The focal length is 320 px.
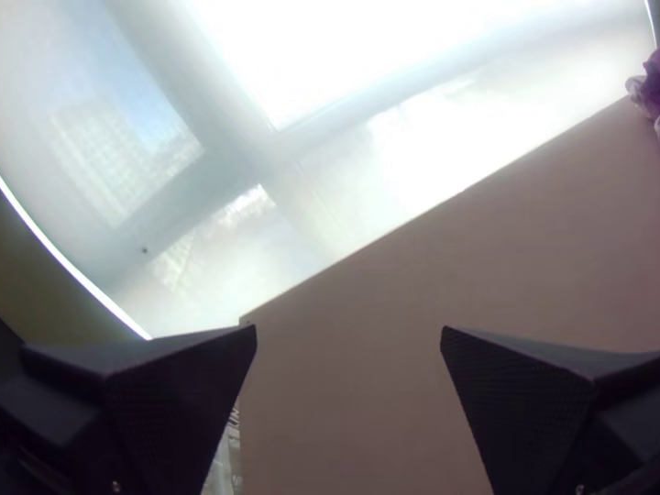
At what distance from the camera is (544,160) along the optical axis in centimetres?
44.5

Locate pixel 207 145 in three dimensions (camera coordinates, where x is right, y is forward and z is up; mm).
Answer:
(-230, 539, 190)

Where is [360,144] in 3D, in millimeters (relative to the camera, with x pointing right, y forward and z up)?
(57, 583, 198)

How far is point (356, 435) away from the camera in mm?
304

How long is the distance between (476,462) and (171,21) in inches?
29.71

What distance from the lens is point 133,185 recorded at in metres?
0.55

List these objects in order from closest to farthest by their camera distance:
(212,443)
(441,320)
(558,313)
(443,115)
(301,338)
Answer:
(212,443) → (558,313) → (441,320) → (301,338) → (443,115)

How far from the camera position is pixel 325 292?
0.50 meters

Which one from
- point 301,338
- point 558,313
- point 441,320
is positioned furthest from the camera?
point 301,338

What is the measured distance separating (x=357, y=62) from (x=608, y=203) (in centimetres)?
47.4

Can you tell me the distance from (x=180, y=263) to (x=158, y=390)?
67.3 centimetres

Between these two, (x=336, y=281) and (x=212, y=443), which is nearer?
(x=212, y=443)

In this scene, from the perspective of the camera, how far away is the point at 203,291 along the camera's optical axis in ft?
2.32

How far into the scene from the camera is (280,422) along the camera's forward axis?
365mm

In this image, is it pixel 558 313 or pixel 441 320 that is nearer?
pixel 558 313

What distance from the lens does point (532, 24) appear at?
1.512 ft

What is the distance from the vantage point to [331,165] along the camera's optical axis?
0.60 m

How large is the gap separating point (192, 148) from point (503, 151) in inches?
26.02

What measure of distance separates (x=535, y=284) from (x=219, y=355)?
360 mm

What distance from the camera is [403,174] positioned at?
24.68 inches

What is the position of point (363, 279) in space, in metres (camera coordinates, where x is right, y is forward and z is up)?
(0.051, 0.481, -0.048)

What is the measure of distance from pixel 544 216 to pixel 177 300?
776 mm

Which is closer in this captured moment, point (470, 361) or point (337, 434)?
point (470, 361)
